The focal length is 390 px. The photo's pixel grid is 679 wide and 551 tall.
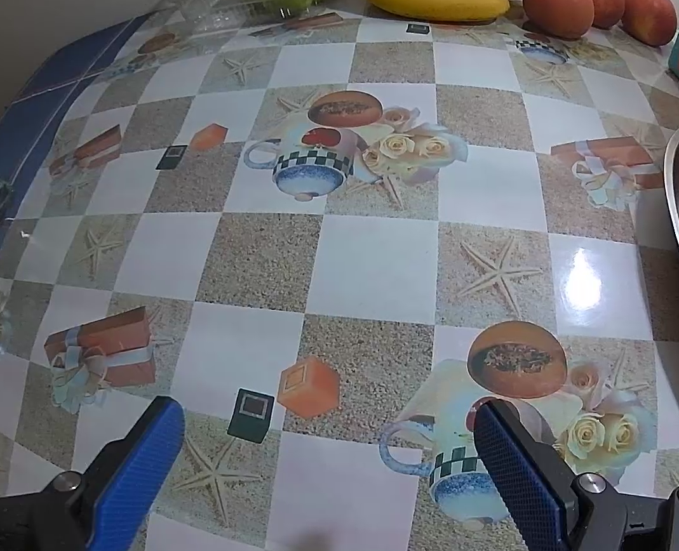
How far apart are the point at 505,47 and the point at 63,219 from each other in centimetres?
40.7

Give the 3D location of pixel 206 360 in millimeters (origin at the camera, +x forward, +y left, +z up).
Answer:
(196, 71, -45)

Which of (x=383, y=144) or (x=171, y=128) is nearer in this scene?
(x=383, y=144)

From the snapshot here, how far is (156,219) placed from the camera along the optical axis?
0.246 meters

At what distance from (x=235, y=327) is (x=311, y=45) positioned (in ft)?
0.850

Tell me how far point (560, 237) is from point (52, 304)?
0.343 metres

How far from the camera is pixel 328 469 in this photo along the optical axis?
0.164 metres

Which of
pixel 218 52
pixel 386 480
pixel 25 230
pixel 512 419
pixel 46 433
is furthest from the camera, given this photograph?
pixel 218 52

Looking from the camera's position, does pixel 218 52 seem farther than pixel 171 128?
Yes

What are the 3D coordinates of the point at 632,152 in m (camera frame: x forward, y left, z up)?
(0.219, -0.218, 0.093)

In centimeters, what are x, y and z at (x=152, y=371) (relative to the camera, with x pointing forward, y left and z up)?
(19.8, 10.6, -5.4)

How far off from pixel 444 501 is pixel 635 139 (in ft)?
0.937

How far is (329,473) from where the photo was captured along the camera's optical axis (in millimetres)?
164

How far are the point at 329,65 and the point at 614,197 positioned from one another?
0.237 meters

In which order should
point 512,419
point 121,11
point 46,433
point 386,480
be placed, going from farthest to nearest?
point 121,11
point 46,433
point 386,480
point 512,419

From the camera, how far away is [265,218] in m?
0.232

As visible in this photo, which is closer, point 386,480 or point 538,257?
point 386,480

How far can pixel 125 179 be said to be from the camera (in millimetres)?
270

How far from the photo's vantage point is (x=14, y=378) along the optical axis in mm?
208

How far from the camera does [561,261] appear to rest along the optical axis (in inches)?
7.66

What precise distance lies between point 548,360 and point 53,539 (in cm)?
20.3

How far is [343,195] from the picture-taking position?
232 millimetres

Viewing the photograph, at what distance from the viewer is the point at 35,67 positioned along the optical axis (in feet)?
1.659
